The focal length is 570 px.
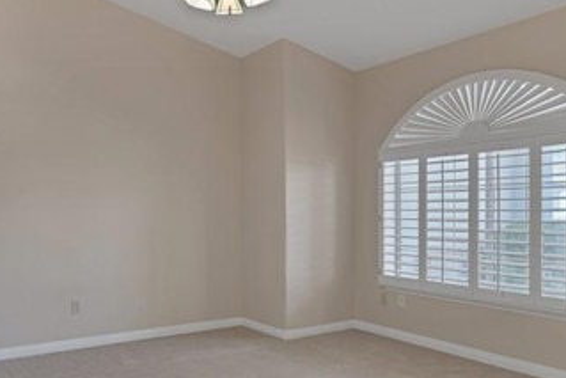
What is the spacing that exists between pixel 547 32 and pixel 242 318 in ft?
12.5

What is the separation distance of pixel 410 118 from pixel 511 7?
1.29m

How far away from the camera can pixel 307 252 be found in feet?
18.1

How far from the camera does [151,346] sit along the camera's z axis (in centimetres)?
503

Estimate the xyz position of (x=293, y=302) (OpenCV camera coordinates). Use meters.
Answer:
(0.09, 1.09, 5.39)

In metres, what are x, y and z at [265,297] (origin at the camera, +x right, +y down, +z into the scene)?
(-0.18, 1.09, 5.63)

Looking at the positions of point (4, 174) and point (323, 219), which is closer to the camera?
point (4, 174)

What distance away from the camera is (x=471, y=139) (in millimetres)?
4714

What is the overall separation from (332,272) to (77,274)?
2448mm

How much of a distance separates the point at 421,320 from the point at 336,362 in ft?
3.33

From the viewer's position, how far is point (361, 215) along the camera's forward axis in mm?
5816

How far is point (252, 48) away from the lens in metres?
5.75

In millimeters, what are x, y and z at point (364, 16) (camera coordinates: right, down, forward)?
(668, -1419, 4779)

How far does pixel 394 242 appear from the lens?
5.37 m

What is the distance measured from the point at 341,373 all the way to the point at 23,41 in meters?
3.79

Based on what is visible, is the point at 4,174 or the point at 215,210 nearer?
the point at 4,174

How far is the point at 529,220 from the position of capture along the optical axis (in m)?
4.25

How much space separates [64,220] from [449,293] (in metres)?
3.40

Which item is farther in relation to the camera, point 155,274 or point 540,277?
point 155,274

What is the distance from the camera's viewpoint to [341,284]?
5.78m

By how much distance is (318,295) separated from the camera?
220 inches
